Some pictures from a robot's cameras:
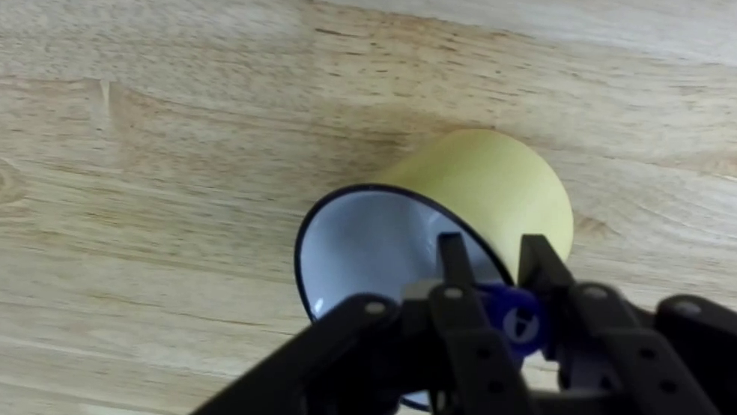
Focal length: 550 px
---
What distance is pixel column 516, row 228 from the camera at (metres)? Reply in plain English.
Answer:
Seen from the camera, pixel column 516, row 228 lies at a depth of 0.190 m.
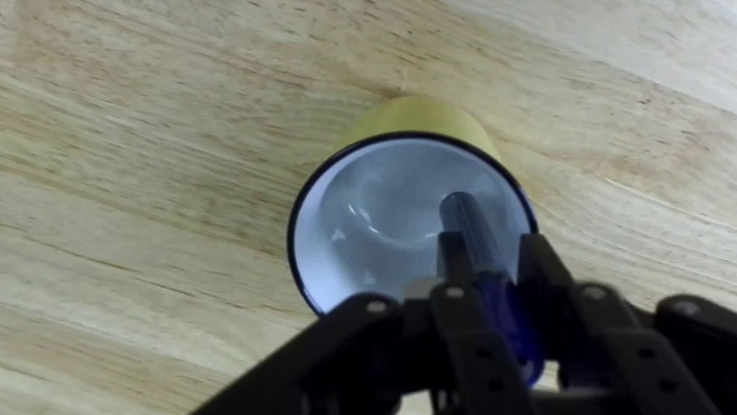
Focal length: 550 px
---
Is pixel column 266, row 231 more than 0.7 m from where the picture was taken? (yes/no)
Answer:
No
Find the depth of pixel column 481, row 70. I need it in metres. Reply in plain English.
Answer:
The camera is separated from pixel column 481, row 70 by 0.261 m.
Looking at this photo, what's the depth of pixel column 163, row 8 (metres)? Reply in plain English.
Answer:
Relative to the camera, pixel column 163, row 8 sits at a depth of 0.264 m.
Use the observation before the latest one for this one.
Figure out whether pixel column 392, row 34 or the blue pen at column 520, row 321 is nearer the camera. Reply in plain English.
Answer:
Between the blue pen at column 520, row 321 and pixel column 392, row 34, the lens is nearest to the blue pen at column 520, row 321.
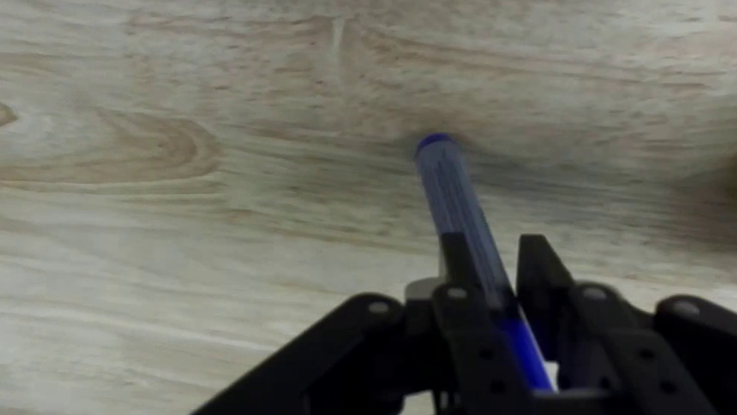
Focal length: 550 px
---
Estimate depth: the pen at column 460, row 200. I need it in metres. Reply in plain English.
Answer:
The pen at column 460, row 200 is at a depth of 0.196 m.
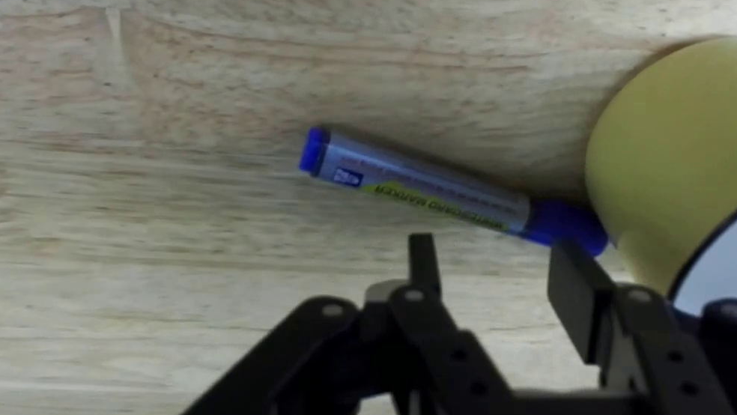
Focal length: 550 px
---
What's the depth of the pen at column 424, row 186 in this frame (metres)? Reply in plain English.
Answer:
The distance from the camera to the pen at column 424, row 186 is 0.207 m.
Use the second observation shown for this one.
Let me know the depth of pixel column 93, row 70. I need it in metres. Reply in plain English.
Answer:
The depth at pixel column 93, row 70 is 0.280 m.
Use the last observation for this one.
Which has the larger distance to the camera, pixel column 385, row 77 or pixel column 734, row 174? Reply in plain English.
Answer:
Comparing how far pixel column 385, row 77 and pixel column 734, row 174 are from the camera, the farther is pixel column 385, row 77.
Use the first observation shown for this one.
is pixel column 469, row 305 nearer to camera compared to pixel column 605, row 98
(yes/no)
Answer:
Yes
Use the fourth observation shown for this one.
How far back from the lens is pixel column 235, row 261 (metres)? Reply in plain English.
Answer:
Pixel column 235, row 261 is at a depth of 0.244 m.
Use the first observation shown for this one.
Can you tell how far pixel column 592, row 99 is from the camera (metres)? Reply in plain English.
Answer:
The depth at pixel column 592, row 99 is 0.245 m.
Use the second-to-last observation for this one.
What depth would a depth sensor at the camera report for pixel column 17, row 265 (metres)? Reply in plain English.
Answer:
Pixel column 17, row 265 is at a depth of 0.321 m.
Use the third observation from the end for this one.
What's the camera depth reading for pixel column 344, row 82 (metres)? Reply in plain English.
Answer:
Pixel column 344, row 82 sits 0.270 m from the camera.
